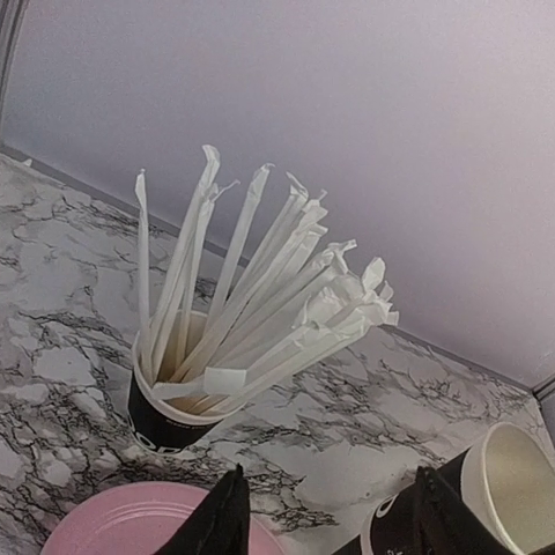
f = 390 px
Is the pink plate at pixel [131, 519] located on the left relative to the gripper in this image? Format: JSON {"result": true}
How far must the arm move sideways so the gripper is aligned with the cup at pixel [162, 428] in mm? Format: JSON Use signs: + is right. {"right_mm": -115}
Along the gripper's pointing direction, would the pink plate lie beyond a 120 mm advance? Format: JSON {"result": false}
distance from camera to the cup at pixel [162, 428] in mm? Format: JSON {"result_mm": 242}
